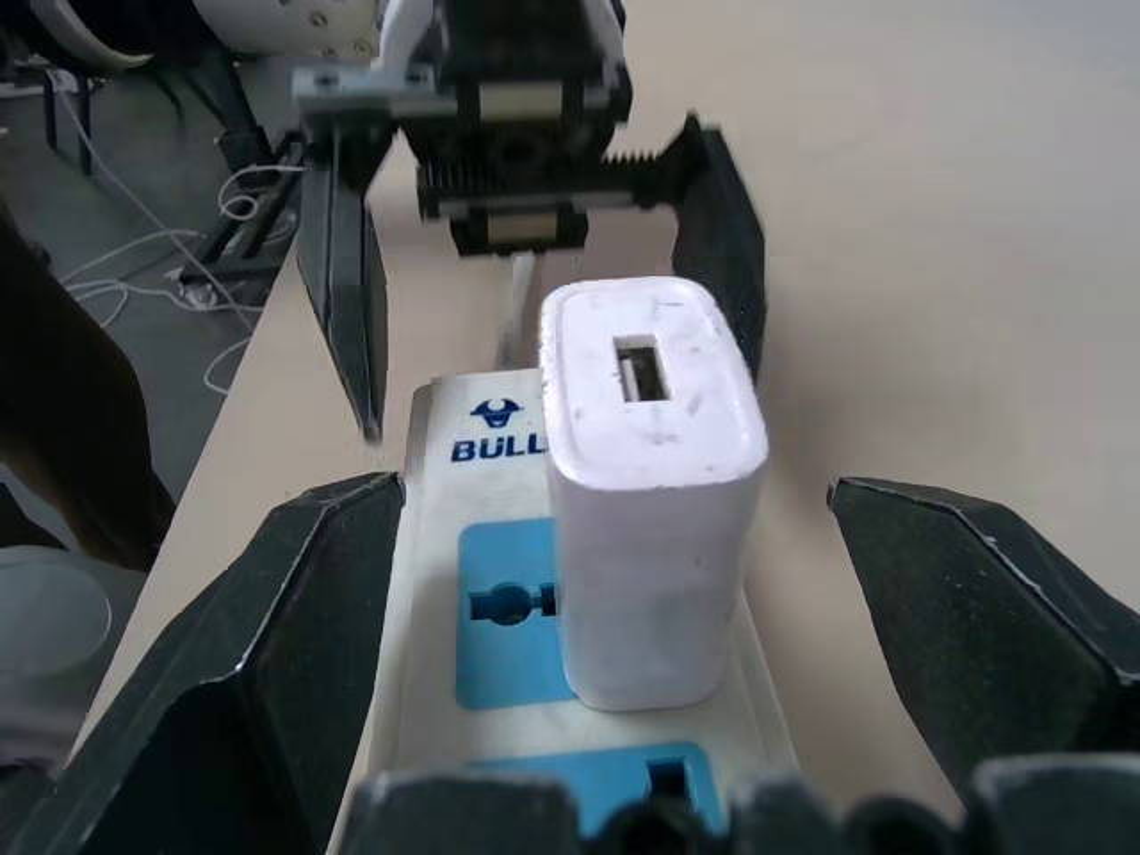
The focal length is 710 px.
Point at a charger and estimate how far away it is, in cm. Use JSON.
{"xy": [651, 483], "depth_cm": 7.2}
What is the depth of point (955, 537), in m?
0.07
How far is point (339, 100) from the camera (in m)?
0.14
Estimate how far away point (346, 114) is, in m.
0.14
